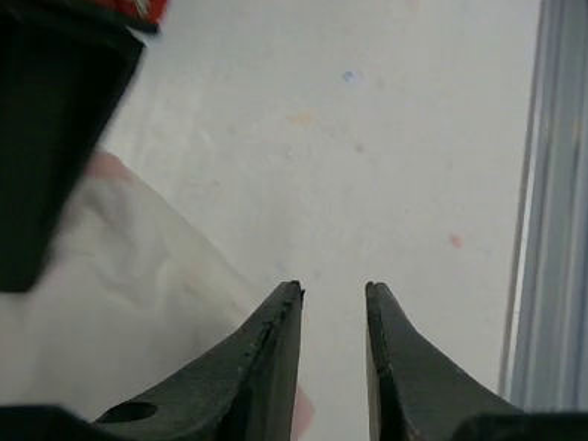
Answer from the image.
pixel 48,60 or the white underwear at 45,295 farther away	The white underwear at 45,295.
